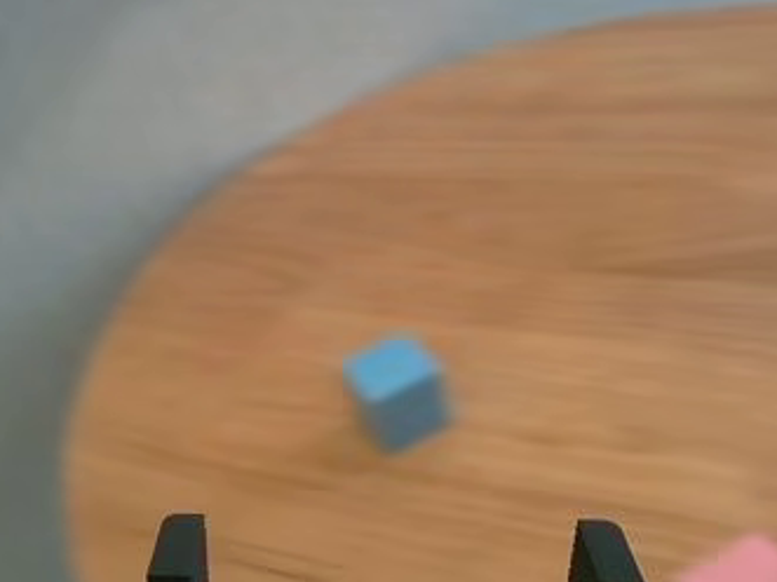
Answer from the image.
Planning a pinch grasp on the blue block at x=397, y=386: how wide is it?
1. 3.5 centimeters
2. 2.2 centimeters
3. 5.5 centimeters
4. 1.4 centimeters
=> 1
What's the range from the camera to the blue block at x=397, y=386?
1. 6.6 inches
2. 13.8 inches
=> 2
